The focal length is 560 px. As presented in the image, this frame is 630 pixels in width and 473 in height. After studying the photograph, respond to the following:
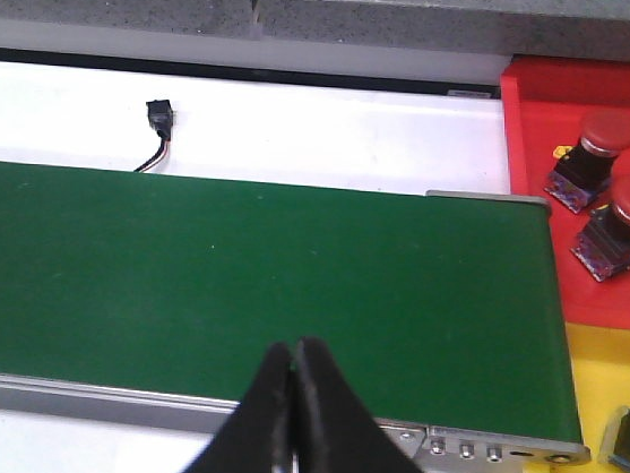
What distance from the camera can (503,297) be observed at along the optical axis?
330 mm

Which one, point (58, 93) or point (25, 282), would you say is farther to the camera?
point (58, 93)

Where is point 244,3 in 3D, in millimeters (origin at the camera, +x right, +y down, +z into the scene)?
(-58, -190, 456)

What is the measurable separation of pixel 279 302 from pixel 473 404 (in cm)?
11.7

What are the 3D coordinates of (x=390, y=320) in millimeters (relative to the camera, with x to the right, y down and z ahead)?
(43, 48, 321)

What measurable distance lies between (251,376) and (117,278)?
0.341ft

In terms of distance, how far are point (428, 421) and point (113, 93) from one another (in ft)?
1.355

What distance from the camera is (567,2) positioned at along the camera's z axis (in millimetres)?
445

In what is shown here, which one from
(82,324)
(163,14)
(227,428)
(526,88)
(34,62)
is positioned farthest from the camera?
(34,62)

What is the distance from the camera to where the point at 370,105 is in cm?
51.5

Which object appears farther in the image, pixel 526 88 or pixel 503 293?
pixel 526 88

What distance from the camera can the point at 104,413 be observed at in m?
0.335

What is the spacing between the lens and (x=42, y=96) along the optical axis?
1.713 ft

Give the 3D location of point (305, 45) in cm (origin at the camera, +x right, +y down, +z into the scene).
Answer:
(-0.8, -17.2, 50.3)

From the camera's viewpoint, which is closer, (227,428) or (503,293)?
(227,428)

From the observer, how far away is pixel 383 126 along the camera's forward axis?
0.501 meters

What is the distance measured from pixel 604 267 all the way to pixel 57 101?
483 millimetres

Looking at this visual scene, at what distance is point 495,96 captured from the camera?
525 millimetres

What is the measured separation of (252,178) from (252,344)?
0.190 meters

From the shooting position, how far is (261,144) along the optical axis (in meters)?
0.488

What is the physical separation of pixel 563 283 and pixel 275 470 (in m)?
0.389

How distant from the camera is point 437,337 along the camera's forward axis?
0.315m

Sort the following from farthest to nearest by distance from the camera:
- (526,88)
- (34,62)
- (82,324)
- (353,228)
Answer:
(34,62) → (526,88) → (353,228) → (82,324)
